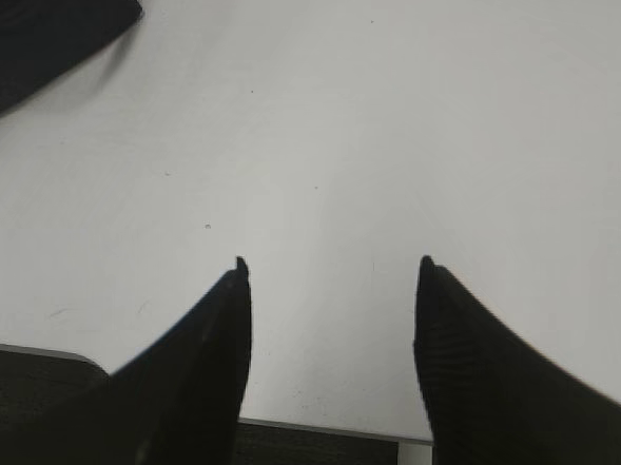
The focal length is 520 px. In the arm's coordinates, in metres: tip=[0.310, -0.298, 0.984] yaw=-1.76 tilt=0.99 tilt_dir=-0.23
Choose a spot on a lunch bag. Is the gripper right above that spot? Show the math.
Lunch bag: pixel (53, 12)
Spot straight below the gripper: (304, 435)
Offset right in the image ~ -0.198 m
Offset up in the image ~ 0.292 m
Image right, in the arm's axes = (cos(yaw), sin(yaw)) = (cos(-1.76), sin(-1.76)) = (-0.188, -0.982)
Image up, in the arm's axes = (-sin(yaw), cos(yaw)) = (0.982, -0.188)
Move = offset right * image right + offset up * image up = -0.198 * (-0.188, -0.982) + 0.292 * (0.982, -0.188) = (0.324, 0.140) m
New position = tip + move = (0.310, -0.298) + (0.324, 0.140) = (0.634, -0.158) m
Length of the move = sqrt(0.324**2 + 0.140**2) = 0.353 m
Lined up (within 0.02 m)? 0.353 >= 0.02, so no
